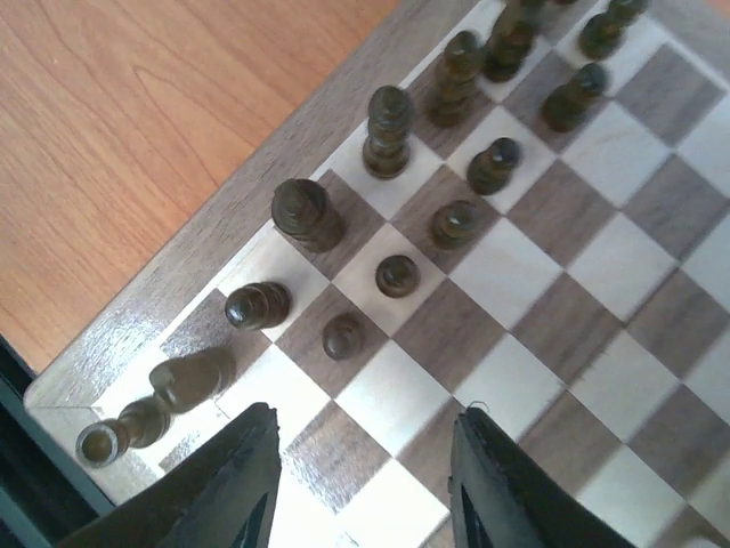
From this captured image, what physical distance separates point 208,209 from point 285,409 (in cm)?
7.9

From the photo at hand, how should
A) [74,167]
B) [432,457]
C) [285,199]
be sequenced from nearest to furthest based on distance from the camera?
1. [285,199]
2. [432,457]
3. [74,167]

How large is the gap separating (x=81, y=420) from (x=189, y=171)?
0.351ft

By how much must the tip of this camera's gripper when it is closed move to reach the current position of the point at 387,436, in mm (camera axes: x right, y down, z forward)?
(7, 25, 65)

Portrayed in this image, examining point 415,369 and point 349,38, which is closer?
point 415,369

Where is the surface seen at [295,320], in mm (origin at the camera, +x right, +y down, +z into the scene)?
(-26, 17, 164)

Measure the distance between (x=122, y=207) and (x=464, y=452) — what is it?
17.6 centimetres

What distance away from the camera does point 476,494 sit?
0.08m

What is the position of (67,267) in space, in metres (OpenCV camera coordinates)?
(-0.129, -0.002, 0.192)

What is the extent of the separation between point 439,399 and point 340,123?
4.25 inches

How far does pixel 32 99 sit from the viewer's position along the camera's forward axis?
7.75 inches

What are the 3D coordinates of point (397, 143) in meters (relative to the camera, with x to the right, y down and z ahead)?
(0.010, -0.040, 0.136)

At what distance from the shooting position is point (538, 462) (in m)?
0.16

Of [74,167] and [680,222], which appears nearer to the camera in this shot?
[680,222]

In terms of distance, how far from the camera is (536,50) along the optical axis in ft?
0.55

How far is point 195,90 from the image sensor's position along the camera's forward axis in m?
0.20

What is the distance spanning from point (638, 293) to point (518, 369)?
52 mm

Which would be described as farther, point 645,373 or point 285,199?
point 645,373

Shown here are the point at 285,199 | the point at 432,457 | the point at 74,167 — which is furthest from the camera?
the point at 74,167

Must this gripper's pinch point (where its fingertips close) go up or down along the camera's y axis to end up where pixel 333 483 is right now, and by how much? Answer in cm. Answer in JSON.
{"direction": "down", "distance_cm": 4.2}

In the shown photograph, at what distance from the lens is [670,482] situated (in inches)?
6.23

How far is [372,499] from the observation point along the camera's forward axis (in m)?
0.16

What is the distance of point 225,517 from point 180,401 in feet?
0.24

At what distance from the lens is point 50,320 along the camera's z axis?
19.1cm

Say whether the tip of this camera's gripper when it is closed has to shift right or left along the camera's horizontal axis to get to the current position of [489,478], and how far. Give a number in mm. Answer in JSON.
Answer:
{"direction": "right", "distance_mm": 18}

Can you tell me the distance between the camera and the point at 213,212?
167mm

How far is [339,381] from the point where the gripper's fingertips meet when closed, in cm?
6.8
